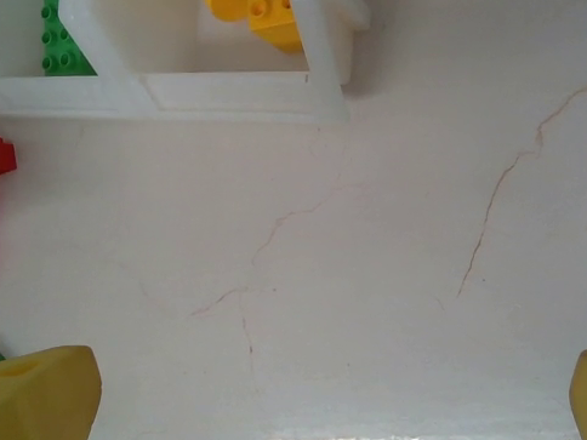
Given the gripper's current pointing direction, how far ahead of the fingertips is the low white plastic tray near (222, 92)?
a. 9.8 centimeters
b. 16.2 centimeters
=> b
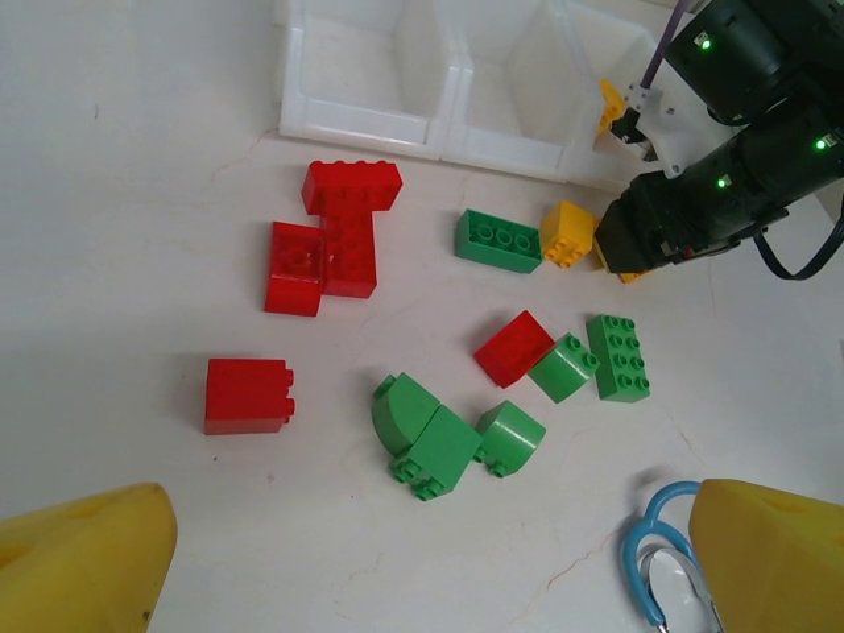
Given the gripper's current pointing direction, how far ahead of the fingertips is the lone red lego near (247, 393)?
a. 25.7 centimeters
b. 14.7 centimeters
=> b
